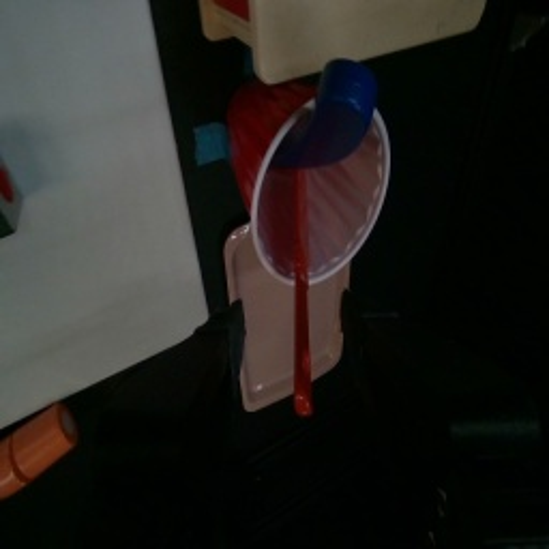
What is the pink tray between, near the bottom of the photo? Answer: the black gripper fingers
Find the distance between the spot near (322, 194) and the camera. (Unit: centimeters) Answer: 25.3
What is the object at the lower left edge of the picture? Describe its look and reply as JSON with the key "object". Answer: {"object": "orange cylindrical object"}
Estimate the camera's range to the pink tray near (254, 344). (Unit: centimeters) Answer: 38.5
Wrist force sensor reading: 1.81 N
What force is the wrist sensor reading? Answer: The wrist force sensor reads 1.81 N.
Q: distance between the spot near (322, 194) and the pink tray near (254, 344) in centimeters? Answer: 17.9
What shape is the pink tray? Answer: The pink tray is a rectangle with rounded corners.
